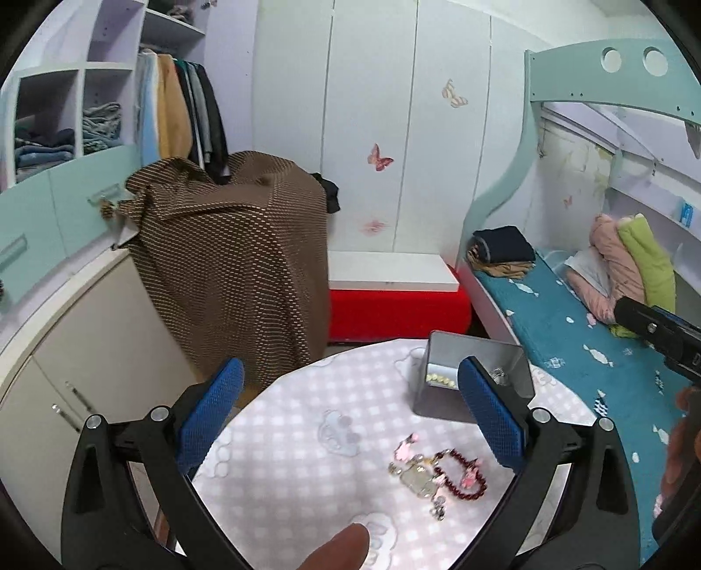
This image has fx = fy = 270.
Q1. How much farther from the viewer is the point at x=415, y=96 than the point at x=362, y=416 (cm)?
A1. 71.6 cm

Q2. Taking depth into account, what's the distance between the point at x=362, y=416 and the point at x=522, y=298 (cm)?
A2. 104.0 cm

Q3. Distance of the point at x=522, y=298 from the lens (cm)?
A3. 102.5 cm

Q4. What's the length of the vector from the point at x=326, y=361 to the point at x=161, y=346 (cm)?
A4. 69.5 cm

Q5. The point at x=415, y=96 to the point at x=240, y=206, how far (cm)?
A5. 100.4 cm

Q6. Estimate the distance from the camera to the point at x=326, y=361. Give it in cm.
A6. 37.9 cm

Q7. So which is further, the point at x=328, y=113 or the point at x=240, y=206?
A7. the point at x=328, y=113

